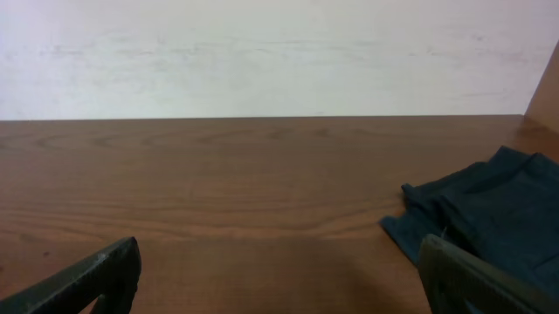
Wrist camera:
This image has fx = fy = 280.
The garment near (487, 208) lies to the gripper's right.
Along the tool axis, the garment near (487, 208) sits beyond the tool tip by 20.7 cm.
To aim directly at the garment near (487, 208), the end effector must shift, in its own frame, down.
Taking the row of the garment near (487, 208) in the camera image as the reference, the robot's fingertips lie below it.
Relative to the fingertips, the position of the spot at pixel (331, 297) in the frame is lower.
